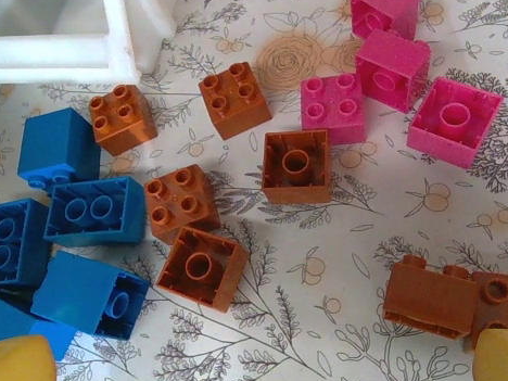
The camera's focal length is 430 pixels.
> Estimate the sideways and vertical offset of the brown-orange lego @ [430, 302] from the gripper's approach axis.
Move 64 millimetres right and 33 millimetres down.
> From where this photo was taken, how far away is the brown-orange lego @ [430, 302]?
Looks like 159 millimetres.
